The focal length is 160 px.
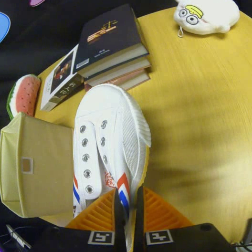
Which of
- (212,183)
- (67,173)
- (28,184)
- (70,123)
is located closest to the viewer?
(212,183)

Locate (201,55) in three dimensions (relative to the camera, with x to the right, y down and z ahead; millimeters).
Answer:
(178, -194, 306)

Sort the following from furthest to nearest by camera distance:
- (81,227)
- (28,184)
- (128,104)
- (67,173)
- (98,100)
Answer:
1. (67,173)
2. (28,184)
3. (98,100)
4. (128,104)
5. (81,227)

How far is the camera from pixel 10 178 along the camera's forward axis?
1.199ft

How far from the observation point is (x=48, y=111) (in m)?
0.57

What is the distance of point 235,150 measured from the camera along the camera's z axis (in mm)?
227

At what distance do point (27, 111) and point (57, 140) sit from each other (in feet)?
1.15

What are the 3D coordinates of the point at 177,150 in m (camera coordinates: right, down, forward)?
(0.100, 0.056, 0.291)

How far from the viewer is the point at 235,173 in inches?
8.49

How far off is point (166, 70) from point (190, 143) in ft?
0.67

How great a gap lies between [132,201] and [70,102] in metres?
0.46

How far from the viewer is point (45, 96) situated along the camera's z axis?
1.737ft

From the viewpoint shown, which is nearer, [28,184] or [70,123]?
[28,184]

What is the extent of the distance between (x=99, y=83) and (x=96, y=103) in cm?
23.9

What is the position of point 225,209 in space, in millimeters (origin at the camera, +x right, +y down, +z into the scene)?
(182, 176, 205)

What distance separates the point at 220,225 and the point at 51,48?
102.5 cm

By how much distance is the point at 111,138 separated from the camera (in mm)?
141

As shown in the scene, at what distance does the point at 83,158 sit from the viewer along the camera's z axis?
0.15 m

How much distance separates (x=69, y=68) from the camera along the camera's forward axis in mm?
439

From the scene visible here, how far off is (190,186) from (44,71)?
0.90 metres

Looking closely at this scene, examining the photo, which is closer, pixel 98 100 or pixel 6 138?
pixel 98 100

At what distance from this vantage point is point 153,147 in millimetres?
323
